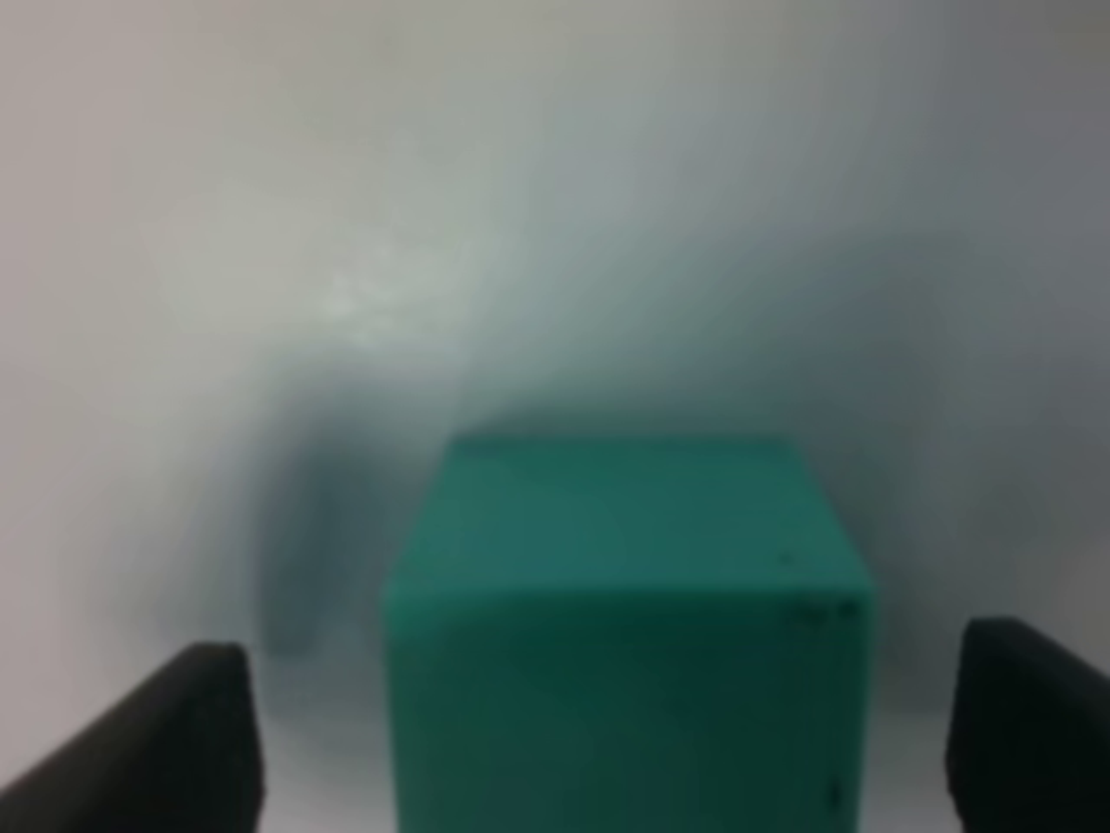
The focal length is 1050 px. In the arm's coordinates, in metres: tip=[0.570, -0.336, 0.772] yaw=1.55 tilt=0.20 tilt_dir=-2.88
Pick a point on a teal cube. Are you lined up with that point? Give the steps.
Teal cube: at (623, 592)
Where the gripper would land: (580, 681)
Offset right in the image: about 0.004 m
Offset up in the image: about 0.022 m
Image right, in the arm's axes = (cos(yaw), sin(yaw)) = (cos(1.55), sin(1.55)) = (0.021, 1.000)
Image up, in the arm's axes = (-sin(yaw), cos(yaw)) = (-1.000, 0.021)
Move = offset right * image right + offset up * image up = 0.004 * (0.021, 1.000) + 0.022 * (-1.000, 0.021) = (-0.022, 0.004) m
Target = tip + move = (0.570, -0.336) + (-0.022, 0.004) = (0.548, -0.332) m
Distance to move = sqrt((-0.022)^2 + 0.004^2) = 0.022 m
Lined up (within 0.02 m)? 0.022 >= 0.02, so no
